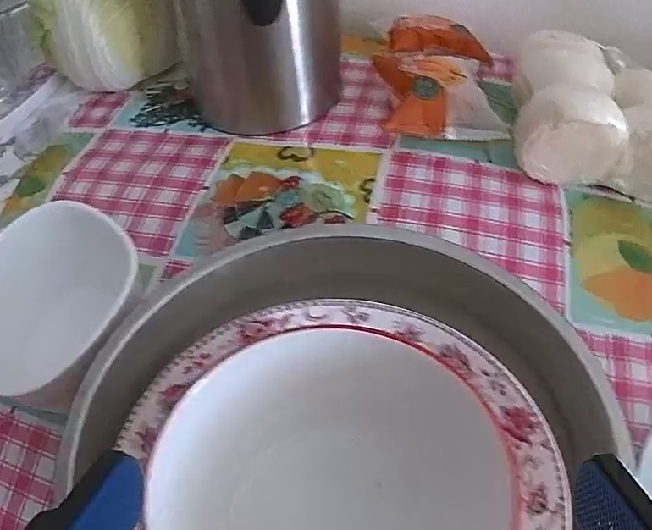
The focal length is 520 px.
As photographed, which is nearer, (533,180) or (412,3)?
(533,180)

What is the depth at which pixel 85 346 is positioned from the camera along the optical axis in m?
0.215

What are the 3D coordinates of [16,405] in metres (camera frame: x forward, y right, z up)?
(0.263, -0.186, -0.080)

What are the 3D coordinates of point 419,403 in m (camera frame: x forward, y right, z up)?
(0.171, 0.032, -0.047)

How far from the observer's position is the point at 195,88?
1.280ft

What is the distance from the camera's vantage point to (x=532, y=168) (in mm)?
338

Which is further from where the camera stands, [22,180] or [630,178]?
[22,180]

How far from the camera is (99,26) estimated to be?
0.360 metres

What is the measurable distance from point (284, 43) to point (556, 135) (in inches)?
7.68

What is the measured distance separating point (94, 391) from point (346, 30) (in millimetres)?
440

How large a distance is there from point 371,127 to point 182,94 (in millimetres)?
177

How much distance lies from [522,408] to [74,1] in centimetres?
41.1

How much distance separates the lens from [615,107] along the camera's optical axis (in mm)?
295

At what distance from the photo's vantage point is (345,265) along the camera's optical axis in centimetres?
25.0

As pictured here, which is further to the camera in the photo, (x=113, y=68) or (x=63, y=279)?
(x=113, y=68)

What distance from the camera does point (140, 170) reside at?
371 mm

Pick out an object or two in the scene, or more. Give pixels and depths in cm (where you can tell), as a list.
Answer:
- steel basin (514, 289): 22.5 cm
- metal basin (548, 322): 21.4 cm
- round bowl (333, 488)
- table (454, 196): 33.9 cm
- floral plate (530, 433): 19.0 cm

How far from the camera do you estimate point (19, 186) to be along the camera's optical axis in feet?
1.234
